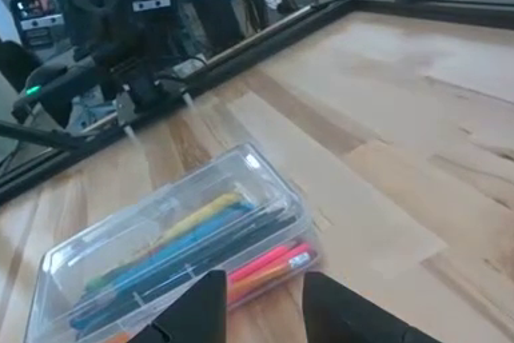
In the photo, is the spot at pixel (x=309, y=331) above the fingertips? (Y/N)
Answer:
N.
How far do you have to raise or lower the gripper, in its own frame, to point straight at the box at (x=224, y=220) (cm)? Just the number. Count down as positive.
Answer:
6.7
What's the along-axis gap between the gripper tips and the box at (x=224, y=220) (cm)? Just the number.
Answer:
21.4
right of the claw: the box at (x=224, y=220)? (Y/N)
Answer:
N.
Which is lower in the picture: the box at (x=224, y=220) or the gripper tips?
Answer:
The gripper tips.
